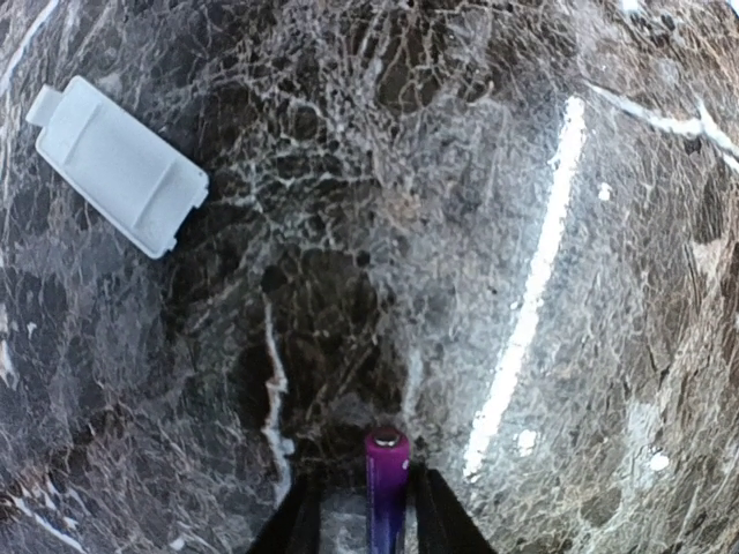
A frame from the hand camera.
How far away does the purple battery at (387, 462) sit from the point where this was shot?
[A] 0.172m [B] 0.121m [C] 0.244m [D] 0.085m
D

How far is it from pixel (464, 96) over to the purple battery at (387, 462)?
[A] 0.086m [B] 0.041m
A

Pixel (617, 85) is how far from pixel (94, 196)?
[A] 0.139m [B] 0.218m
A

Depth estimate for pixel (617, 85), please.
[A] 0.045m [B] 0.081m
B

